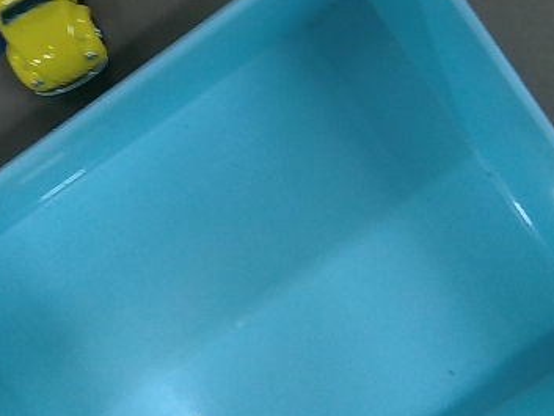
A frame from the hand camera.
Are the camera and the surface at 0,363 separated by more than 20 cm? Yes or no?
Yes

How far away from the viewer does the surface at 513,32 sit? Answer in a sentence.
I'd say 37.6 cm.

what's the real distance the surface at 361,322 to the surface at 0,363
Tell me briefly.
Around 20.0 cm, point to point.

